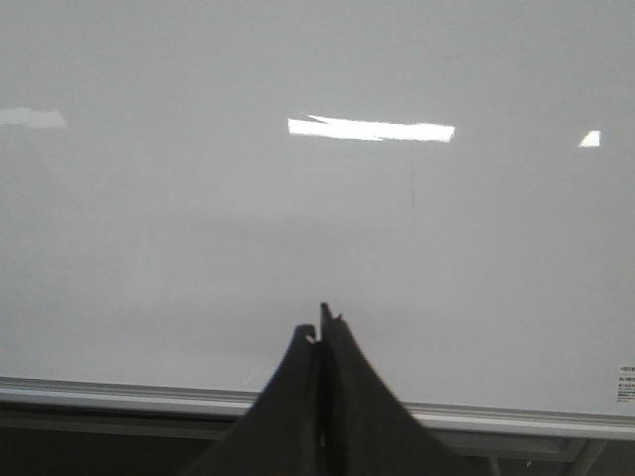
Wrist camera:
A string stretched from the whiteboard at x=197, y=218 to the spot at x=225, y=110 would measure 8 cm.
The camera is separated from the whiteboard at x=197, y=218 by 35 cm.
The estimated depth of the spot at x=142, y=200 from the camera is 35 cm.
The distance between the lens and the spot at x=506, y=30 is 33 cm.
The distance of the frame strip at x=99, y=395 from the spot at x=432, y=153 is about 30 cm.
